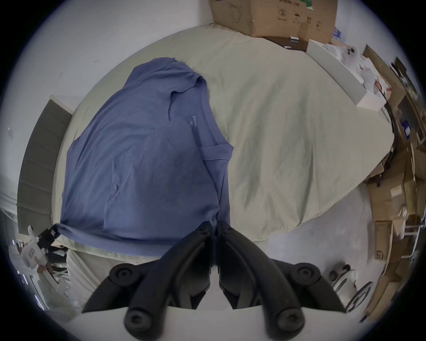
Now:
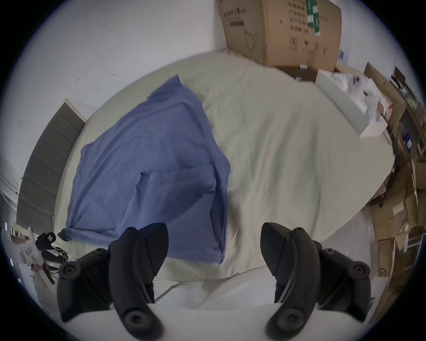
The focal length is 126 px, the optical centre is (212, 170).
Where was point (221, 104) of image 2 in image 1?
[199, 71]
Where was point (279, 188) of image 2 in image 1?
[261, 151]
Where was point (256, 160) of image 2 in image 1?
[233, 121]
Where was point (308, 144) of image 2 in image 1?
[295, 106]
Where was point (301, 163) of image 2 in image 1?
[288, 124]
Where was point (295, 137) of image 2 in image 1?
[280, 98]
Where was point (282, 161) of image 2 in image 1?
[264, 121]
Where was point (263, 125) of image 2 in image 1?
[243, 86]
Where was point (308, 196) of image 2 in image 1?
[297, 161]
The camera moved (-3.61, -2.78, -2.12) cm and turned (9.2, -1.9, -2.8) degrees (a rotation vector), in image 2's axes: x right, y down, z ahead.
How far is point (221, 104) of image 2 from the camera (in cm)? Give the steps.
In image 1: (199, 71)
Lens distortion: too large to triangulate
Depth ≈ 31.2 cm
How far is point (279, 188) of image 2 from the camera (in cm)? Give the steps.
In image 1: (261, 151)
Lens distortion: too large to triangulate
Depth ≈ 19.6 cm
